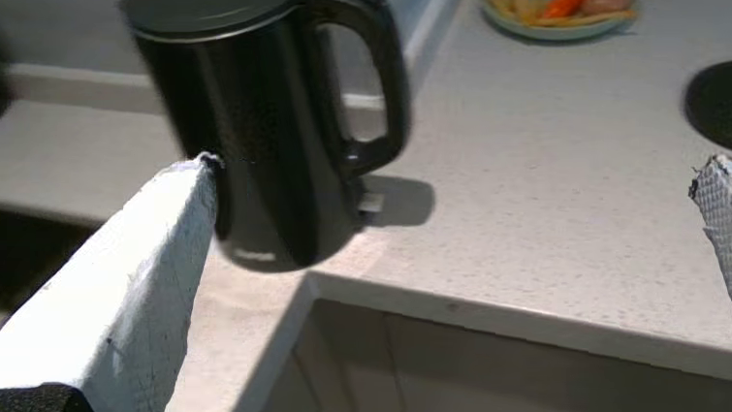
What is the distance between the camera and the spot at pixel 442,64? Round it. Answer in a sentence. The spot at pixel 442,64 sits 75 cm from the camera.
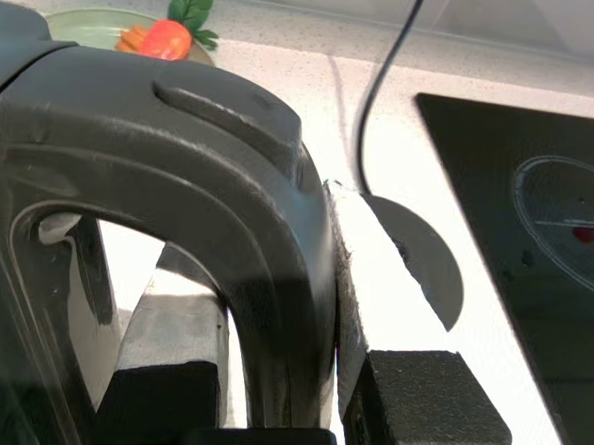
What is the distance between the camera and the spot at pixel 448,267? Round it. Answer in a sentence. The spot at pixel 448,267 sits 43 cm from the camera.
